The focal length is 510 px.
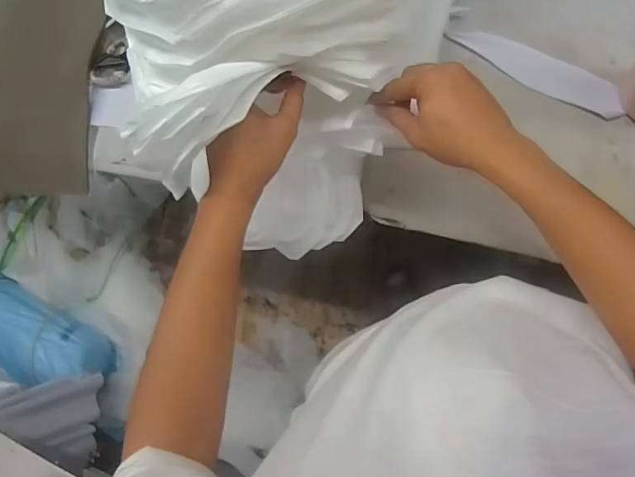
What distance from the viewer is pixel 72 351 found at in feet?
5.113

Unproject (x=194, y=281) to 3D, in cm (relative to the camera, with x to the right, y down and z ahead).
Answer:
(-10.1, 3.4, 40.5)

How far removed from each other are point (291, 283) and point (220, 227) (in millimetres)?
1106

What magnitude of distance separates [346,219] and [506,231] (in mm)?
196

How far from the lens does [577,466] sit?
0.214m

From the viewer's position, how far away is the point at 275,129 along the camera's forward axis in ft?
1.362

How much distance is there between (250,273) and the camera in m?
1.561

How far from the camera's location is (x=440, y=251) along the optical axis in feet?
4.876

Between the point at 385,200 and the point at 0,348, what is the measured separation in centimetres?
162.7

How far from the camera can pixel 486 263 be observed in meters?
1.531

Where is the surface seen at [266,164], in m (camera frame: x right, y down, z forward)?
(-0.043, -0.062, 0.423)

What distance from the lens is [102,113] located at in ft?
2.463

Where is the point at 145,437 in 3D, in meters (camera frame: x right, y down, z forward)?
(-0.135, 0.151, 0.356)

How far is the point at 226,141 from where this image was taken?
41.4cm

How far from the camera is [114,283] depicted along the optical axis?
1.667 meters
